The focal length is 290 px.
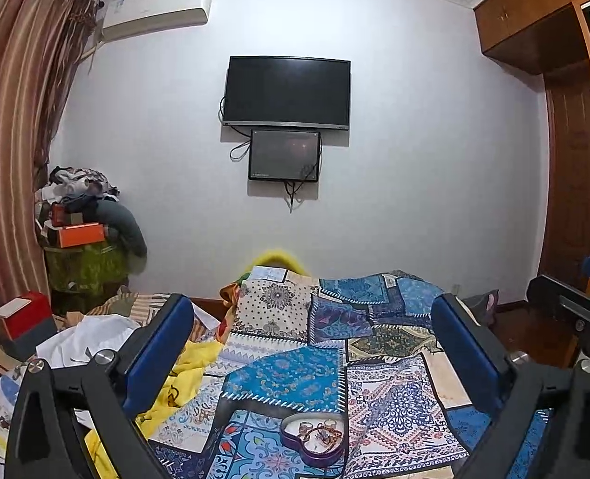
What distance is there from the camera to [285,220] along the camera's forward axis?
169.7 cm

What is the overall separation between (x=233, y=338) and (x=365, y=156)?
4.268 ft

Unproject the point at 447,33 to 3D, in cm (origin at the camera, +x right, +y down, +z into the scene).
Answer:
(108.4, -146.4, 143.6)

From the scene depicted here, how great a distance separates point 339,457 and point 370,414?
10.8 centimetres

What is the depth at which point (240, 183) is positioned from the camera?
165.0cm

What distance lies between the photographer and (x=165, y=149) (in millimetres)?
1599

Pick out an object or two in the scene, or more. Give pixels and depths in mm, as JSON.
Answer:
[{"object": "patchwork quilt", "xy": [386, 390], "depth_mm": 458}, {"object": "purple heart-shaped tin", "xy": [313, 437], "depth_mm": 352}]

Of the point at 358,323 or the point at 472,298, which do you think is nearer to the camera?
the point at 358,323

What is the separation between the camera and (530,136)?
158.1 cm

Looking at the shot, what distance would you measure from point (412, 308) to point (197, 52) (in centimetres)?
185.9

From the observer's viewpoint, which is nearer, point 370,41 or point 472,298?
point 370,41

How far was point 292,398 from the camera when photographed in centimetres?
46.3

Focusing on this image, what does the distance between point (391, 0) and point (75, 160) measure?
8.373 feet

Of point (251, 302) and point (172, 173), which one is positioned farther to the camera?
point (172, 173)

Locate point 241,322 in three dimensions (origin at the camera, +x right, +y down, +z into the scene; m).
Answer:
(-0.157, 0.245, 0.808)

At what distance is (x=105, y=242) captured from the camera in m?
1.393

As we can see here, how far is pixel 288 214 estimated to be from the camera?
1.690 meters

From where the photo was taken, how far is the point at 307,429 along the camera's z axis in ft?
1.207
